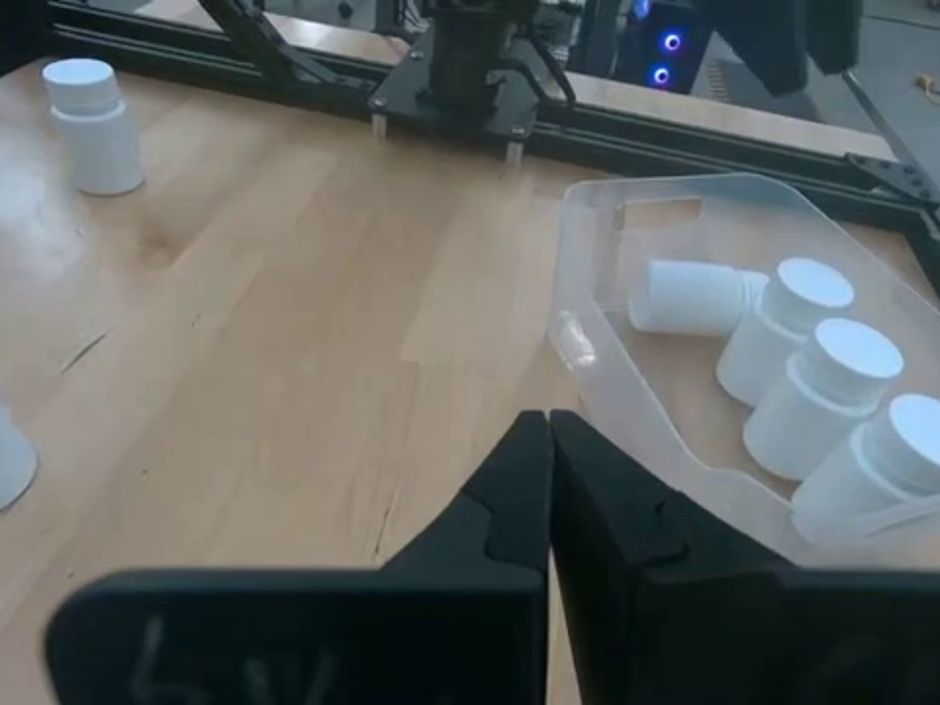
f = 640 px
Input: Is the bottle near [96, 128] less than 6.8 centimetres wide? Return JSON.
Output: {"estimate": true}
Input: Tell me: right or left, which way does the bottle have to move to be centred across the width of the photo? Return JSON.
Output: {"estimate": "right"}
